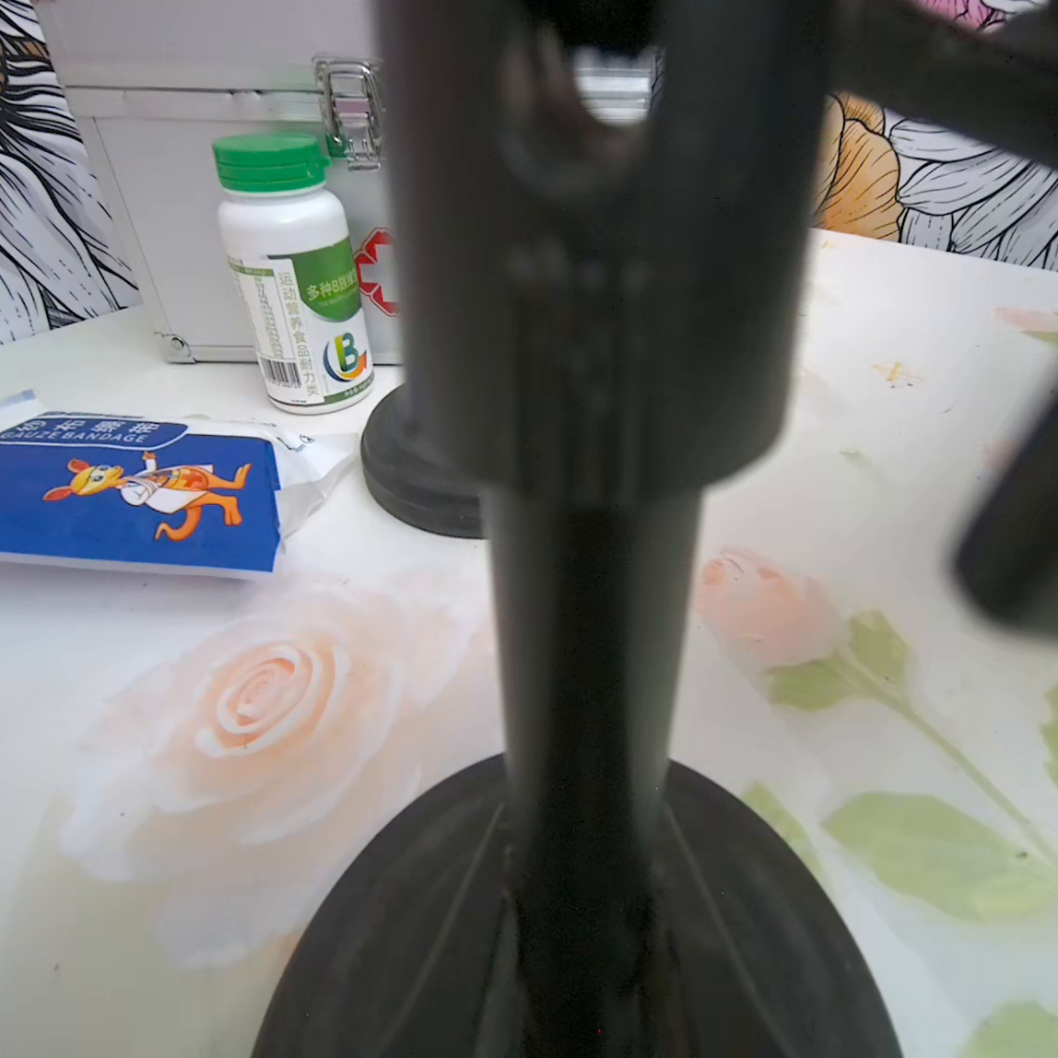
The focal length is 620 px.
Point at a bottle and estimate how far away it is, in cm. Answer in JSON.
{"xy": [285, 227], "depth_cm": 25.5}
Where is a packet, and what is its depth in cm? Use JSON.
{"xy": [14, 480], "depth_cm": 19.5}
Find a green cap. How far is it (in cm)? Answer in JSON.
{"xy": [260, 162], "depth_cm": 24.9}
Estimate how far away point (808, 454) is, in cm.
28.4
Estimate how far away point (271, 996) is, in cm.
12.4
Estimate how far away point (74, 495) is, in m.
0.193
